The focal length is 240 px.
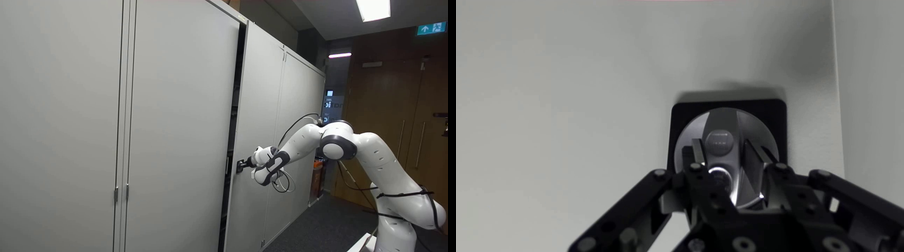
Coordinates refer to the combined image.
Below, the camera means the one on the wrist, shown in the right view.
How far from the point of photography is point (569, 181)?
26.2cm

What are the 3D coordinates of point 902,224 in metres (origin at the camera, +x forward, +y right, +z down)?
(0.087, 0.081, 0.036)

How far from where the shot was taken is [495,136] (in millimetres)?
300

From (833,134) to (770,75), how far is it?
0.255ft

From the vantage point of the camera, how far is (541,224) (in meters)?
0.266

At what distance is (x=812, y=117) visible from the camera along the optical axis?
0.220 metres

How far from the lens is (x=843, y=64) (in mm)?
216

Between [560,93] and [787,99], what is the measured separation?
0.247 metres

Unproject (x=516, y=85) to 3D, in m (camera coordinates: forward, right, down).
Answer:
(0.301, -0.200, -0.051)

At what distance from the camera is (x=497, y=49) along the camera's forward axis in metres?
0.312

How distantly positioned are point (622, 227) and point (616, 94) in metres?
0.195

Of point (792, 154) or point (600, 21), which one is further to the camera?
point (600, 21)

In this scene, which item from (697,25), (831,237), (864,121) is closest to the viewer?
(831,237)

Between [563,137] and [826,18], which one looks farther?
[563,137]

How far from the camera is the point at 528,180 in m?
0.277

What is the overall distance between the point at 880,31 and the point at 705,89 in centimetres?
15.8

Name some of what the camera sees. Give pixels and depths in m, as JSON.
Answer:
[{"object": "turn handle", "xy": [722, 153], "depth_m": 0.171}]

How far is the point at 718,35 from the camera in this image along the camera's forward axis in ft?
0.787
